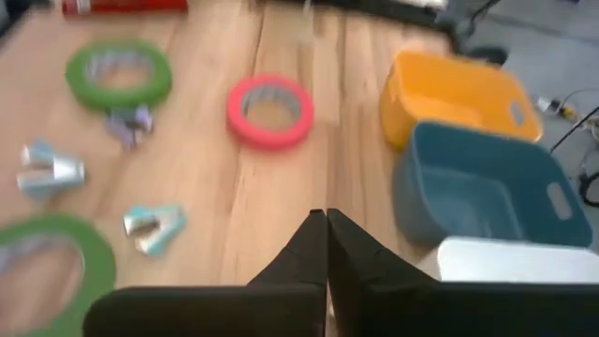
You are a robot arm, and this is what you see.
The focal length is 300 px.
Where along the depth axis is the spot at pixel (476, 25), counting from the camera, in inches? 101.4
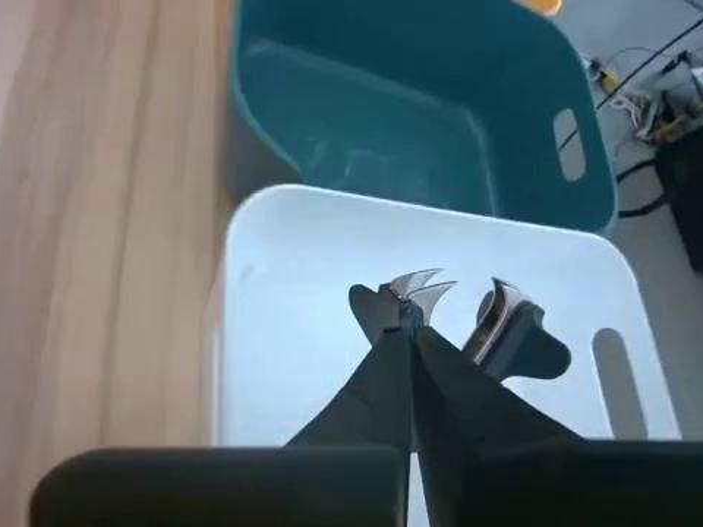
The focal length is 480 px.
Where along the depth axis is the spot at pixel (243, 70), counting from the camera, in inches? 10.4
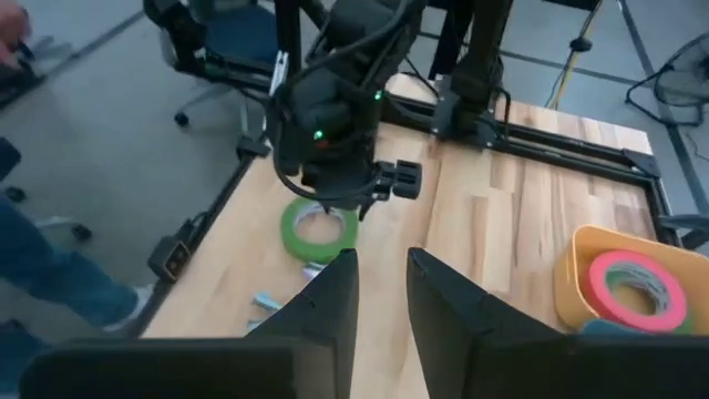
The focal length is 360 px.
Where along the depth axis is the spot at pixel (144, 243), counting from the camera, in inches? 57.9
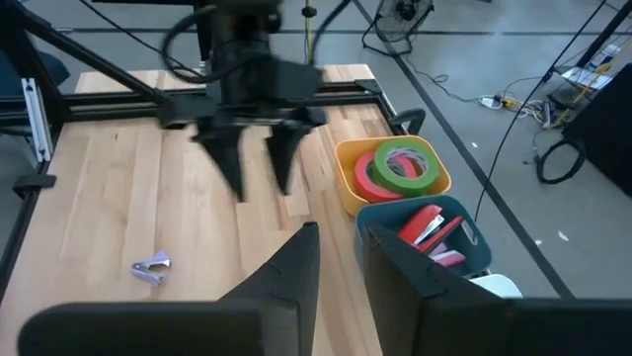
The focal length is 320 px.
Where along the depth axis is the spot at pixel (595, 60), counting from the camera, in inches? 103.7
